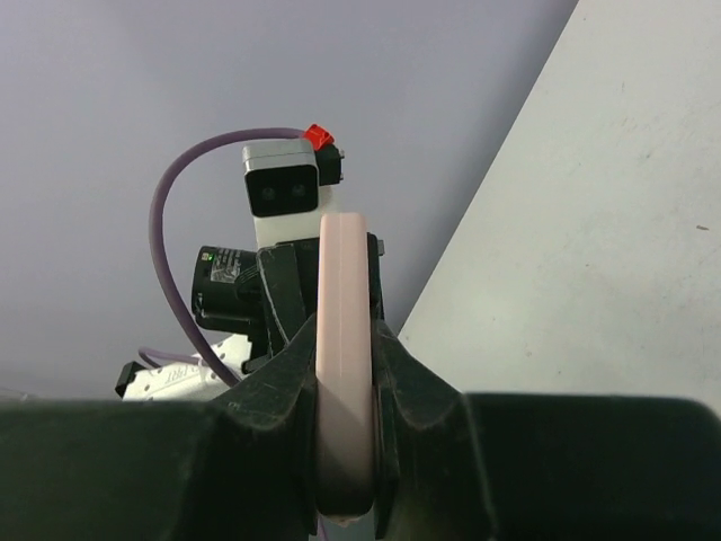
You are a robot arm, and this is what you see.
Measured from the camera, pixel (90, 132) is 62.4 cm away.
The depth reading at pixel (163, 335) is 74.8 cm.
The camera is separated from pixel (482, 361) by 62.9 cm.
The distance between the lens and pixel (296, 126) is 71.4 cm.
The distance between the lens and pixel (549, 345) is 54.2 cm.
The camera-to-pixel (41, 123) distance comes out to 60.3 cm.
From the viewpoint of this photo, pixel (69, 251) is 66.3 cm away.
